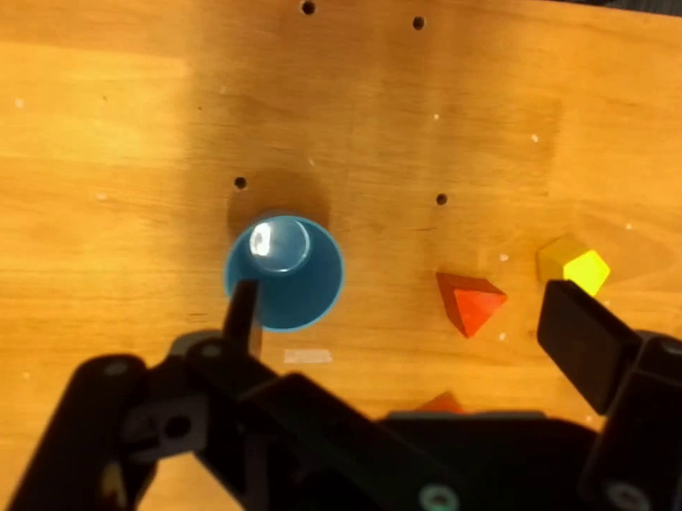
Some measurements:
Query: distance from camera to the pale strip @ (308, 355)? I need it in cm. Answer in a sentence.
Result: That's 44.6 cm.
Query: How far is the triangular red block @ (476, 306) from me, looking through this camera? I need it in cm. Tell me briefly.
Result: Roughly 42.4 cm.
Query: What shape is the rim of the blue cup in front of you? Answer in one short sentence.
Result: The rim of the blue cup is round.
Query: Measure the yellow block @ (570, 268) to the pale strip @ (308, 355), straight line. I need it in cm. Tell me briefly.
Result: Straight line: 22.8 cm.
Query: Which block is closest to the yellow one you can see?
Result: the red pyramid-like block
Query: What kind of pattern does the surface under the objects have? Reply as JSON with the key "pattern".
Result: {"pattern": "wood grain"}
